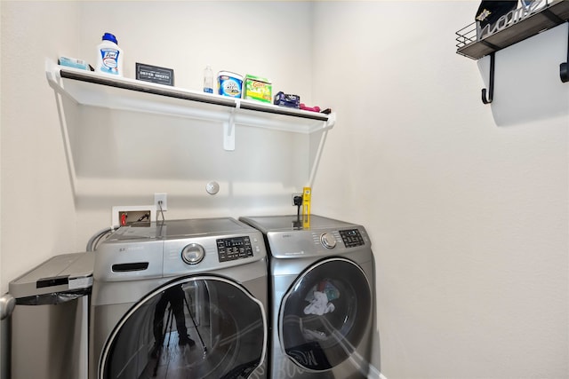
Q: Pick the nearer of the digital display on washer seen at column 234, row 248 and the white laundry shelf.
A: digital display on washer
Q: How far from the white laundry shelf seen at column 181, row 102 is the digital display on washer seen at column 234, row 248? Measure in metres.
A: 0.86
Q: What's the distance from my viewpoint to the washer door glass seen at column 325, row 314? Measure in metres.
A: 1.25
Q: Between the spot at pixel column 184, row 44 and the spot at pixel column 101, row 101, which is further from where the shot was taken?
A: spot at pixel column 184, row 44
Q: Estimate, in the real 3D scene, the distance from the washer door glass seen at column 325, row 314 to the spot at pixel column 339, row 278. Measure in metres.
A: 0.17
